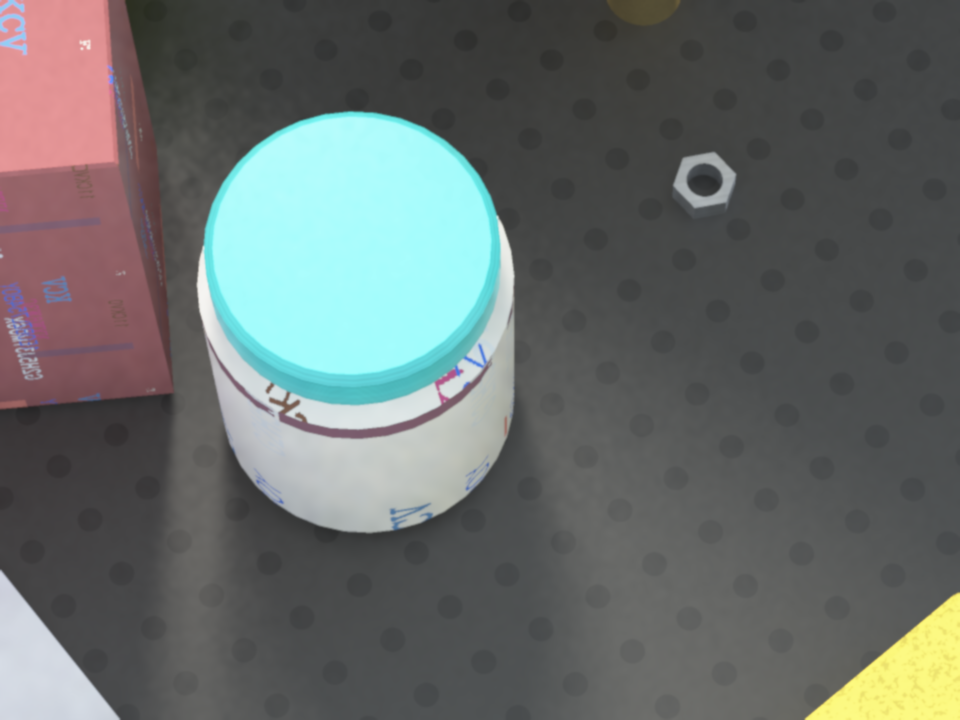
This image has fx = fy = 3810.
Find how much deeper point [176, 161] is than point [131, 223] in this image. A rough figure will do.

by 5 in

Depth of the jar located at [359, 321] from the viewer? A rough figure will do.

It's 31 in away.

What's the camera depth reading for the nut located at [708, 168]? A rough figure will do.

I'd say 35 in.

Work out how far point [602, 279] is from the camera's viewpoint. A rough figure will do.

The camera is 35 in from point [602, 279].

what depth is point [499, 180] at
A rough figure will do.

Roughly 35 in from the viewpoint.

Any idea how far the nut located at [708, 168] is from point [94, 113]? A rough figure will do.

It's about 7 in.

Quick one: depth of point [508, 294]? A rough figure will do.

Somewhere near 31 in.

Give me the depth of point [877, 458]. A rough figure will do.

34 in or so.

